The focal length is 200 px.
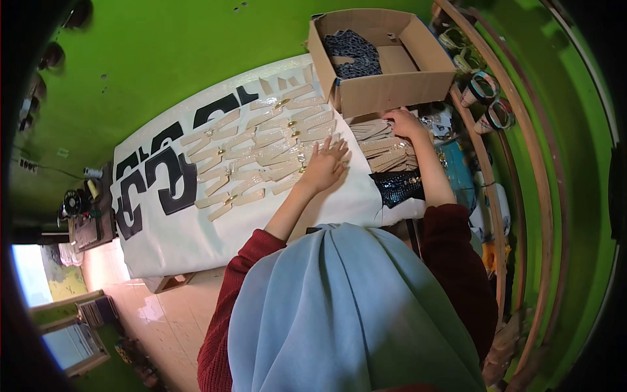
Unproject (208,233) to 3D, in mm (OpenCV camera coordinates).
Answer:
(-318, 115, 511)

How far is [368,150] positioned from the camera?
1.649ft

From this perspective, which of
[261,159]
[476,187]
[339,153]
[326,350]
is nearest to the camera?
[326,350]

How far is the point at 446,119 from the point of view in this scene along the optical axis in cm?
60.9

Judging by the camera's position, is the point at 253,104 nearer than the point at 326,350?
No

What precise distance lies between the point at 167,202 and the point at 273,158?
1.295 feet

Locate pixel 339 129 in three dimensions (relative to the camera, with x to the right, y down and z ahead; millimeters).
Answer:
(58, -176, 531)

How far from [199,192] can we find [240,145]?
0.19m

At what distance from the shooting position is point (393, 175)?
48.6 centimetres

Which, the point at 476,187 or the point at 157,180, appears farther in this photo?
the point at 476,187

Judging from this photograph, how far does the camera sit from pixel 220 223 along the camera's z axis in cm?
51.8

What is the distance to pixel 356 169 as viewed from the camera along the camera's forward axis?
0.49 meters

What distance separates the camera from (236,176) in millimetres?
532

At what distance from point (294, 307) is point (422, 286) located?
129mm

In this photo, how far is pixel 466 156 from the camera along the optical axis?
64.9cm

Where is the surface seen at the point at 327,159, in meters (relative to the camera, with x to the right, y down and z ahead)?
(0.019, -0.071, 0.417)

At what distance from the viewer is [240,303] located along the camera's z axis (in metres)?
0.17

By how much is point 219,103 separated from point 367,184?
0.53 m

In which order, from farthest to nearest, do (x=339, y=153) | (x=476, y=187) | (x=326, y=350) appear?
(x=476, y=187)
(x=339, y=153)
(x=326, y=350)

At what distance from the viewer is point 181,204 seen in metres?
0.53

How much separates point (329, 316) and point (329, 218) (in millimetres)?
359

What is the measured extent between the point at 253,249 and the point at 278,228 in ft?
0.20
